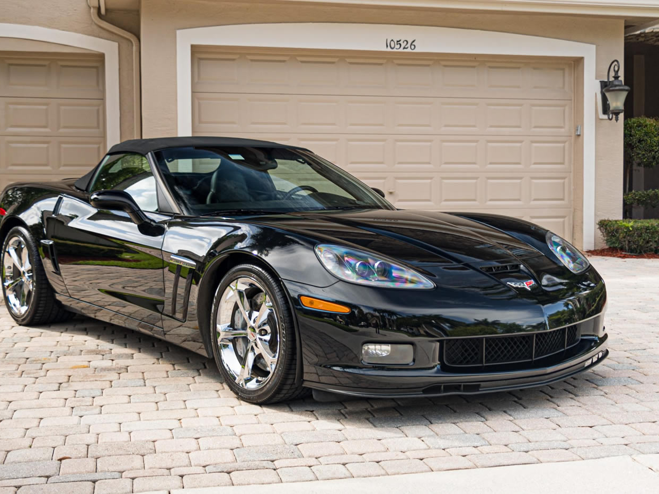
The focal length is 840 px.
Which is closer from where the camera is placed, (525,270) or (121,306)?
(525,270)

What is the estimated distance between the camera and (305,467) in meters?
3.14

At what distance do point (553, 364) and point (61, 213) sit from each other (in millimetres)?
3374

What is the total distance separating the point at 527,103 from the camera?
39.1ft

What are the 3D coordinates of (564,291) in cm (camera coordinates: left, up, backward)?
(-112, -21, -399)

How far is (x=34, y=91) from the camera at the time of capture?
37.3 feet

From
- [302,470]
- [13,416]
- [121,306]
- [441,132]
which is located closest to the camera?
[302,470]

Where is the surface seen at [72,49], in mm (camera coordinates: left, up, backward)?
(3407, 2623, -11189)

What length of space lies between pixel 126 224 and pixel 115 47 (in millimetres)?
7080

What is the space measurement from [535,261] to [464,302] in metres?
0.68

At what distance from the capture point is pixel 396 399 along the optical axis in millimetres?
4036

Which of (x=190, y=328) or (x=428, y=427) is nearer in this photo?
(x=428, y=427)

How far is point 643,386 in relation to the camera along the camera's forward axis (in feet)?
14.4

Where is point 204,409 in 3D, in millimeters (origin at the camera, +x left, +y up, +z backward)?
(587, -762, -3945)

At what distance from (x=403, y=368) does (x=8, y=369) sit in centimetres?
244

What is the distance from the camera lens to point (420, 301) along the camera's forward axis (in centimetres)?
361

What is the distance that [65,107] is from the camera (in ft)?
37.6

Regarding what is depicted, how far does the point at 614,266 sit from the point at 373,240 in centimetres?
703

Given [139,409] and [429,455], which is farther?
[139,409]

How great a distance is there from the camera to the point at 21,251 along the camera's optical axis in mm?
6096

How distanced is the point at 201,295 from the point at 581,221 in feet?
28.8

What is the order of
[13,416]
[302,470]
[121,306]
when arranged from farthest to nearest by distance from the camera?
[121,306], [13,416], [302,470]

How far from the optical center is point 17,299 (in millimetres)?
6194
